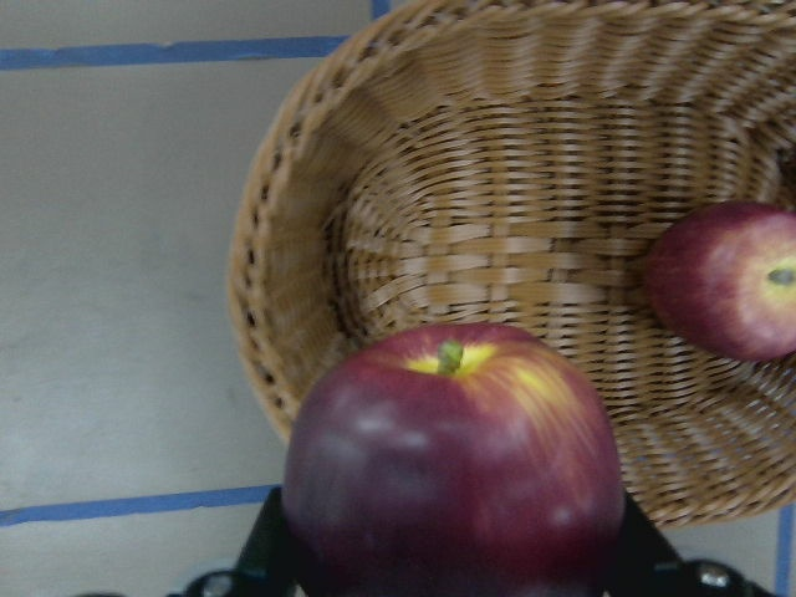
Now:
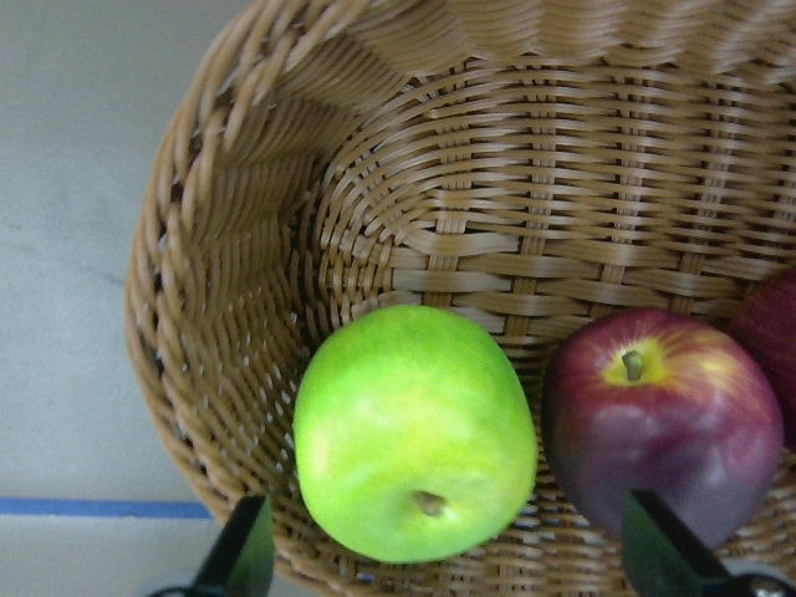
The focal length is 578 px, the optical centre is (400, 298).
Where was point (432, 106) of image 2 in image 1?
[418, 139]
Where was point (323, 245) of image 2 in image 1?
[350, 247]
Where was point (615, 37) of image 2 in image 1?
[533, 80]
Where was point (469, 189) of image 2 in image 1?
[449, 193]
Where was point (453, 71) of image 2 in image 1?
[429, 115]
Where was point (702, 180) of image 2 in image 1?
[612, 170]
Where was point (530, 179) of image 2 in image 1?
[491, 182]
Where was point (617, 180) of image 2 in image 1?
[553, 176]
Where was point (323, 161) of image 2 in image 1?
[346, 186]
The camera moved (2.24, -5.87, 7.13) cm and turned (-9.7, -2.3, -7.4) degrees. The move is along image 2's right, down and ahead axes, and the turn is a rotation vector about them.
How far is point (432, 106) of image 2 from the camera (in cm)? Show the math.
Same point in image 1: (418, 139)
Lens distortion: small
Without the rotation = (418, 139) rotated by (9.7, 2.3, 7.4) degrees = (471, 33)
Parallax in y = 33 − 106 = -73 px
Pixels from centre = 33 − 298 = -265 px
Depth = (focal length × move down − pixels from centre × move ahead) / parallax = (578 × (-5.87) − (-265) × 7.13) / (-73) = (-3392.86 − (-1889.45)) / (-73) = -1503.41 / (-73) = 20.6 cm
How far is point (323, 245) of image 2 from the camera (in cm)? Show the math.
Same point in image 1: (350, 247)
Lens distortion: small
Without the rotation = (350, 247) rotated by (9.7, 2.3, 7.4) degrees = (386, 142)
Parallax in y = 142 − 245 = -103 px
Pixels from centre = 142 − 298 = -156 px
Depth = (focal length × move down − pixels from centre × move ahead) / parallax = (578 × (-5.87) − (-156) × 7.13) / (-103) = (-3392.86 − (-1112.28)) / (-103) = -2280.58 / (-103) = 22.1 cm
